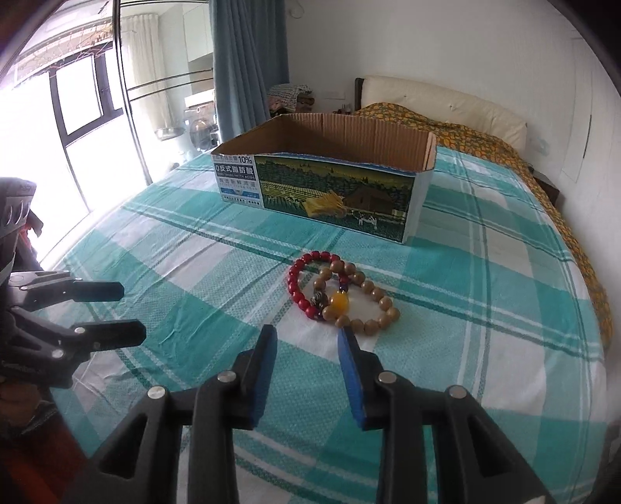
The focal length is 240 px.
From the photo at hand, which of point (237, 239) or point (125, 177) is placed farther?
point (125, 177)

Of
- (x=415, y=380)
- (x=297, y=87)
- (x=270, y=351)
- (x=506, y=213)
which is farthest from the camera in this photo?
(x=297, y=87)

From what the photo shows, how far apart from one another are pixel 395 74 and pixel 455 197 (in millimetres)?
2263

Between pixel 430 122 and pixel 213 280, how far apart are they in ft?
7.134

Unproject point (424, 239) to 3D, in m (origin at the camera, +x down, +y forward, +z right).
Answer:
(-0.035, 0.255, 0.139)

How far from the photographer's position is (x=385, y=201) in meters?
0.227

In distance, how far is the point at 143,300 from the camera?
0.211 metres

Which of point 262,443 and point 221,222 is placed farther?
point 221,222

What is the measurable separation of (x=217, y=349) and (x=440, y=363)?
0.176m

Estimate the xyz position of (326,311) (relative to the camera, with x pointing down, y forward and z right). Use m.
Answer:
(0.033, 0.178, 0.016)

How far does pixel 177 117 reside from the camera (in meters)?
2.250

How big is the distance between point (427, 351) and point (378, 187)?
6.21 inches

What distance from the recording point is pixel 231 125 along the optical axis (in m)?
1.571

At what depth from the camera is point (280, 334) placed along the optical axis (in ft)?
0.599

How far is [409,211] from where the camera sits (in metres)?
0.224

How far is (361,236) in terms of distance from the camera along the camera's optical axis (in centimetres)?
26.2

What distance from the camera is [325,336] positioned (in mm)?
179
